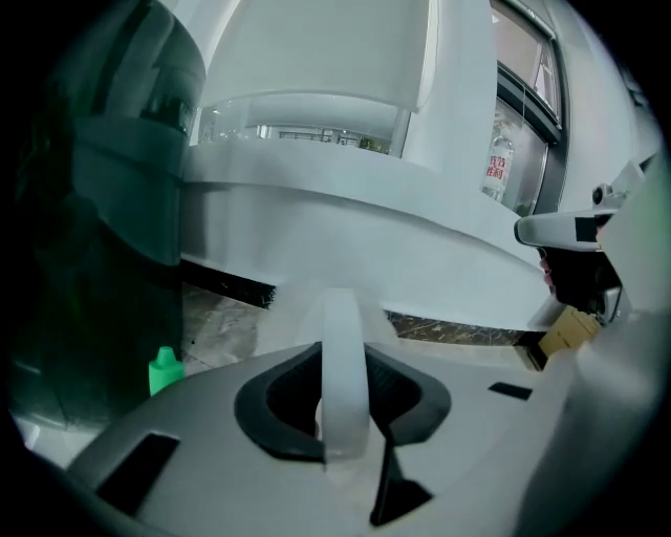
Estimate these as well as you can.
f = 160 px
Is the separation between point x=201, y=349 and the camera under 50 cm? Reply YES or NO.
YES

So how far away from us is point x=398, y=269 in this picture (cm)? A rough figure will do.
35 cm from the camera.

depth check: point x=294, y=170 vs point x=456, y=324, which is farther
Point x=456, y=324 is deeper.

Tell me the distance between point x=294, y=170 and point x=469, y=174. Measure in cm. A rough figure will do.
approx 33 cm

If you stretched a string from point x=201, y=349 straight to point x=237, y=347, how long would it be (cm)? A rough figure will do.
Roughly 9 cm.

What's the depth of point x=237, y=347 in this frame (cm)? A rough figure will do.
It's 31 cm away.

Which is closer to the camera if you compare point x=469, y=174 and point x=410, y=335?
Point x=469, y=174 is nearer.

